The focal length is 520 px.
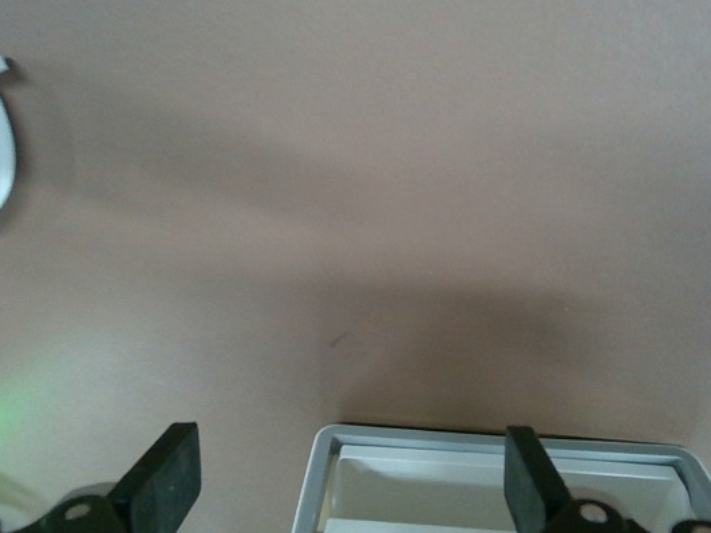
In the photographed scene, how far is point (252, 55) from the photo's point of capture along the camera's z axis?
29.5cm

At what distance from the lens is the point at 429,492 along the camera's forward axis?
39.5cm

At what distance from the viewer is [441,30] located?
0.273m

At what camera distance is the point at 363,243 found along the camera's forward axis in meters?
0.339

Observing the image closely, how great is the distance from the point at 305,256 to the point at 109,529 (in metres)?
0.256

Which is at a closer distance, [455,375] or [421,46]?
[421,46]

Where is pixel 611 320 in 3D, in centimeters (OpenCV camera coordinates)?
(17.2, 3.6, 33.9)

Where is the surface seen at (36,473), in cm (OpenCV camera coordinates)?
(-29.6, 19.3, 50.0)

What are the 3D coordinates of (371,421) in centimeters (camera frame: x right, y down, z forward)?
(1.3, 12.2, 41.1)

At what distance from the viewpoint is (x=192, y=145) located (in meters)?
0.325

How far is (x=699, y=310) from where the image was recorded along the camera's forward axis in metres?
0.326

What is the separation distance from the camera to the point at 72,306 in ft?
1.311

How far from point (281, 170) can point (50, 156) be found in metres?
0.153

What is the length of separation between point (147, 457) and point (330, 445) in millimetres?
276

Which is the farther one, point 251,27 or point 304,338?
point 304,338

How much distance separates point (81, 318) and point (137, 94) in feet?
0.606

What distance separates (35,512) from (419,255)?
47.6cm

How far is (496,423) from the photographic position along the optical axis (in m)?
0.395

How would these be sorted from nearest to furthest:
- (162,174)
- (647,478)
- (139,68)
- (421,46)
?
(421,46) < (139,68) < (162,174) < (647,478)

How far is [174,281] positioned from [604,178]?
29.3cm

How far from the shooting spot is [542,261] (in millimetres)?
327

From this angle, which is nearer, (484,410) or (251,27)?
(251,27)

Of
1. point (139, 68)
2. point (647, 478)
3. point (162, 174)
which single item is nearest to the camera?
point (139, 68)
